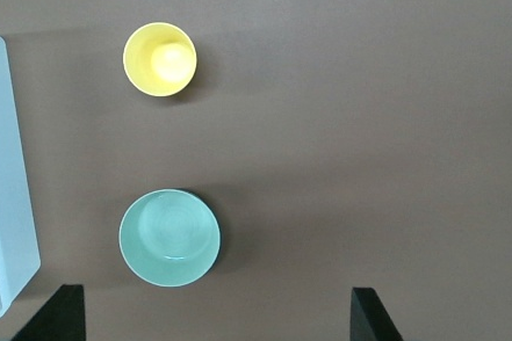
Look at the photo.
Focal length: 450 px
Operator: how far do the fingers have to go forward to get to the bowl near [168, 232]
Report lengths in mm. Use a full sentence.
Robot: Along the tool axis, the bowl near [168, 232] sits beyond the tool tip by 408 millimeters.
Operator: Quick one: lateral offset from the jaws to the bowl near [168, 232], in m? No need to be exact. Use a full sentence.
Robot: To line the gripper up with the bowl near [168, 232], it needs to move 0.09 meters left.
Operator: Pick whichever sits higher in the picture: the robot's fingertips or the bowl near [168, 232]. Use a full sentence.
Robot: In the picture, the bowl near [168, 232] appears higher than the robot's fingertips.
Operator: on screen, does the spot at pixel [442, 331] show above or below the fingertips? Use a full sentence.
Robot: In the picture, the spot at pixel [442, 331] is below the fingertips.
